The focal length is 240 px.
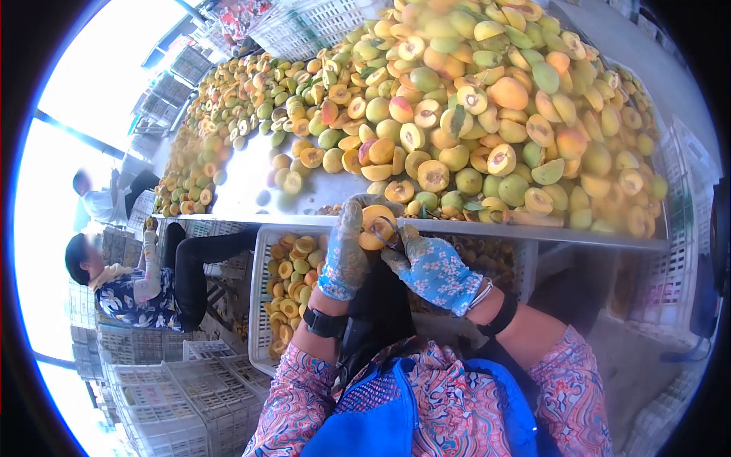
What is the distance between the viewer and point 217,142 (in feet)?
2.497

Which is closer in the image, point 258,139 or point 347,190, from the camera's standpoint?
point 347,190

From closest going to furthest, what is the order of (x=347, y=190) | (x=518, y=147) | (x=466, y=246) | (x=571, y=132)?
(x=571, y=132), (x=518, y=147), (x=347, y=190), (x=466, y=246)

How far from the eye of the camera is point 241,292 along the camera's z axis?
3.619ft

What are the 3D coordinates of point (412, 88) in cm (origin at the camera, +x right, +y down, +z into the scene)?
(8.0, -29.5, 39.5)

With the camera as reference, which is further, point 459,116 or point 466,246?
point 466,246

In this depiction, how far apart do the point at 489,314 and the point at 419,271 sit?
10.9cm

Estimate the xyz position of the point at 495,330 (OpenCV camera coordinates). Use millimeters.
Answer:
(158, 122, 256)

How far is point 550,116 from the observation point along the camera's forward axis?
0.887 feet

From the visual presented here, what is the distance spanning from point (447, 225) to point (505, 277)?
38.2cm

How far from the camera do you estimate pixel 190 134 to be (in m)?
1.041

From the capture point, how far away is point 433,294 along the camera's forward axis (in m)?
0.282

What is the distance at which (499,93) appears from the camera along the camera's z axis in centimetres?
29.6

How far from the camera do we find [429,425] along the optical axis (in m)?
0.177

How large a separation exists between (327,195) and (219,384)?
0.759m

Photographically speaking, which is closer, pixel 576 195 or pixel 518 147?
pixel 576 195

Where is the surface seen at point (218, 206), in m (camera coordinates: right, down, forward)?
(-0.582, -0.112, 0.744)

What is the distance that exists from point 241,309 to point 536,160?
1366mm

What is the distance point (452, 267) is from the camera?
0.284 meters

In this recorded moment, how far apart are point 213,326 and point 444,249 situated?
58.85 inches

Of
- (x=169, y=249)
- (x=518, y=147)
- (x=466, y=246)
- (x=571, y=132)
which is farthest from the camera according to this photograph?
(x=169, y=249)

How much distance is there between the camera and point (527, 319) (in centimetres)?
23.4

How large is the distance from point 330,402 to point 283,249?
0.633 m
